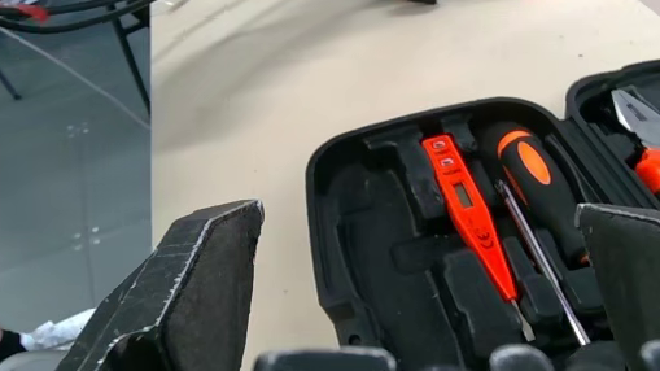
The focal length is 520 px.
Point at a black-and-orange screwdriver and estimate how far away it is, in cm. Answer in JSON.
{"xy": [538, 179], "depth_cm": 25.5}
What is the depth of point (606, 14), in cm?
40.7
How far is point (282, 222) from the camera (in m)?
0.282
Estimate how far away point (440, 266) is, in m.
0.233
